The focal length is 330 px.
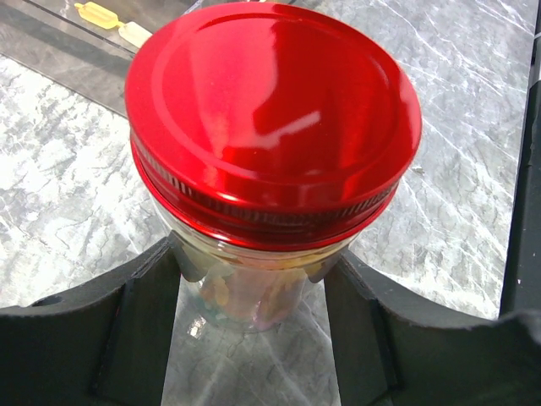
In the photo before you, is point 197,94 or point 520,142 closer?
point 197,94

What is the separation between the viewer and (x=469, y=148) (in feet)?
0.853

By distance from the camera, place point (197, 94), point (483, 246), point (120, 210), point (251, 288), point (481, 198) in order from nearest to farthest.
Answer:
1. point (197, 94)
2. point (251, 288)
3. point (120, 210)
4. point (483, 246)
5. point (481, 198)

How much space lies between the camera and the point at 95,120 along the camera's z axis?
0.210m

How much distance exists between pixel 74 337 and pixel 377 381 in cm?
6.6

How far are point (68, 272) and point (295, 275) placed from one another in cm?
13.2

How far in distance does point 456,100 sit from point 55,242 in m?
0.318

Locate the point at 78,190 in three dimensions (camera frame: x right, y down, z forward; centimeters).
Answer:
(-10.8, -0.8, 18.5)

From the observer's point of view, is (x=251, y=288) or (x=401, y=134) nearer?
(x=401, y=134)

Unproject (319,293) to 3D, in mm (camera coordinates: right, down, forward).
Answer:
(28, 49, 181)

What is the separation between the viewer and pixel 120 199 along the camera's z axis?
0.615 feet

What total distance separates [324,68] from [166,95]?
3.4 centimetres

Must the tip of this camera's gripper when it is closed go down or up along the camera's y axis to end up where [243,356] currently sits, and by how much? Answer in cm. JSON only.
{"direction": "down", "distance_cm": 5.6}

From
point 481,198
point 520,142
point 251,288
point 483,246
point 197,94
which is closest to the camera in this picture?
point 197,94

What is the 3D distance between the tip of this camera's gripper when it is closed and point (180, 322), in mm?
56

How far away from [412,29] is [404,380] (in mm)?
360

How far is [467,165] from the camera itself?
0.250 metres

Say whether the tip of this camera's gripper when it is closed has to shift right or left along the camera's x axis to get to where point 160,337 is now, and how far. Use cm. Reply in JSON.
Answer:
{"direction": "left", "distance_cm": 3.2}

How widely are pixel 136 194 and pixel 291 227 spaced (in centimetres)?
15.5

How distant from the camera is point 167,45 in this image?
6.9 cm

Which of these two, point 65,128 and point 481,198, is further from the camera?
point 481,198

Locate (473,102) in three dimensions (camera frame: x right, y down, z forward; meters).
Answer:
(0.181, -0.091, 0.290)

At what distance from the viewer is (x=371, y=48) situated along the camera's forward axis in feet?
0.254

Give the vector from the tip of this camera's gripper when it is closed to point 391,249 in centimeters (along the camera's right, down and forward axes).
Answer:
(8.1, 0.9, 5.4)

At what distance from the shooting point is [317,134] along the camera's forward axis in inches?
2.45

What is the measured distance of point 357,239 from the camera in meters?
0.202

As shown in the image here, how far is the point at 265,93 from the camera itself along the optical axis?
2.60 inches
